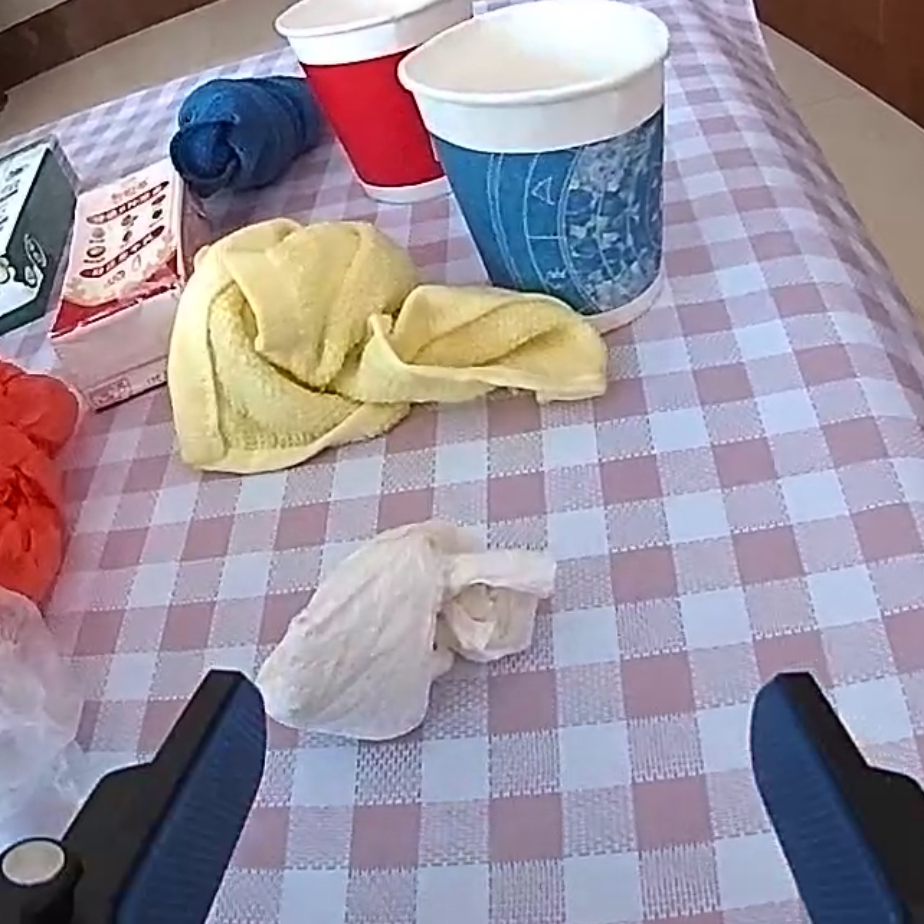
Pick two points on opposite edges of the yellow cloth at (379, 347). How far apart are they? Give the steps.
Physical span ≈ 5.6 cm
Edges: (351, 224), (397, 420)
Span in pixels = √((397 − 351)² + (420 − 224)²) = 201 px
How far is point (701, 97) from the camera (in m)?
0.35
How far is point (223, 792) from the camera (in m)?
0.10
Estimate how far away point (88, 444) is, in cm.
27.4
